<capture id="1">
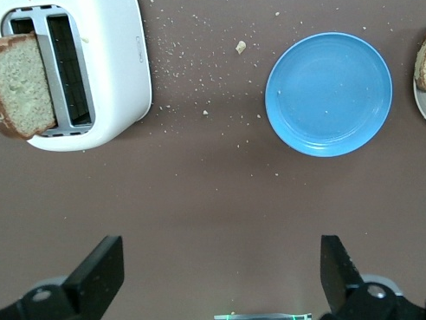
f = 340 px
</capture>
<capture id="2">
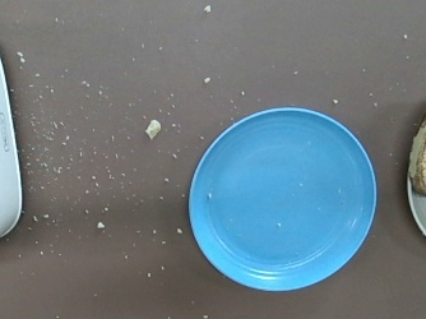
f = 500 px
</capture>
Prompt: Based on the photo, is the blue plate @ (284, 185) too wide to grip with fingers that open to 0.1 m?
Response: yes

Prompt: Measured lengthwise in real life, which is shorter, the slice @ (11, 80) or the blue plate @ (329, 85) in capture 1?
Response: the slice

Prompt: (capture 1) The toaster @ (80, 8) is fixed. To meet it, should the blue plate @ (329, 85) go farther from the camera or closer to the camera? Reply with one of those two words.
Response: closer

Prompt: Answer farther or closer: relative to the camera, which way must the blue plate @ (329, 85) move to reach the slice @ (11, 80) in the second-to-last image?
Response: closer

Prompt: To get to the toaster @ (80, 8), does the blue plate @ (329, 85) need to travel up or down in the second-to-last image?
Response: up

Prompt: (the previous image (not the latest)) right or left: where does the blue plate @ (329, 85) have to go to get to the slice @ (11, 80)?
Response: left

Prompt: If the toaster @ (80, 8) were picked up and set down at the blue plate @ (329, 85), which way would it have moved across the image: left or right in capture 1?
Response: right

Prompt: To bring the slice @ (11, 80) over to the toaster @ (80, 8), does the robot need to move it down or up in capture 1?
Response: up

